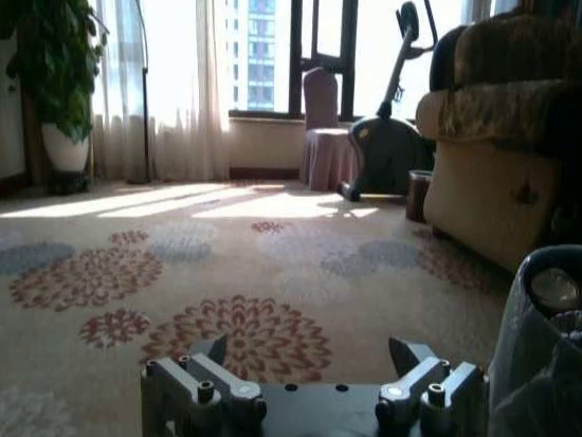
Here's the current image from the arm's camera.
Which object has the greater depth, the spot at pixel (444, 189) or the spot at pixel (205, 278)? spot at pixel (444, 189)
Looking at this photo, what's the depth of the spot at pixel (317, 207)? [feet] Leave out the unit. 9
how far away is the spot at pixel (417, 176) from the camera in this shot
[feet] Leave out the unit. 8
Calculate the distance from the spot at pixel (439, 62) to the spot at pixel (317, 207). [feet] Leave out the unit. 4
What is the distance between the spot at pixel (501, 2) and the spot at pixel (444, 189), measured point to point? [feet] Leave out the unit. 9
